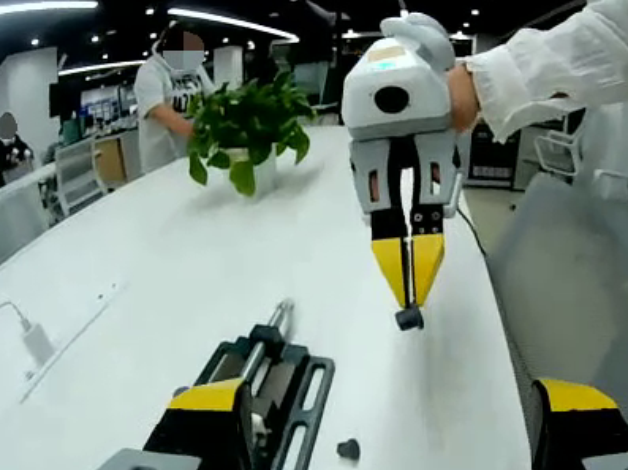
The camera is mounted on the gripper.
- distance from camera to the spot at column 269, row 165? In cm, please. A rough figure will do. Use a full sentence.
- Seen from the camera, the spot at column 269, row 165 lies at a depth of 84 cm.
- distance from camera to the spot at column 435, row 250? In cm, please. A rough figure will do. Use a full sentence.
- Seen from the camera, the spot at column 435, row 250 lies at a depth of 20 cm.
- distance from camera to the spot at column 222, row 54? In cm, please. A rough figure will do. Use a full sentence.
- Seen from the camera, the spot at column 222, row 54 lies at a depth of 525 cm.
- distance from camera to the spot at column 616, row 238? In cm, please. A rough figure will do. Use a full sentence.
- Seen from the camera, the spot at column 616, row 238 lies at a depth of 24 cm.
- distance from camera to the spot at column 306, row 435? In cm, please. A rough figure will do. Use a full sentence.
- Seen from the camera, the spot at column 306, row 435 lies at a depth of 25 cm.
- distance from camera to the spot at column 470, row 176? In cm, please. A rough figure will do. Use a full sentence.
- Seen from the camera, the spot at column 470, row 176 lies at a depth of 273 cm.
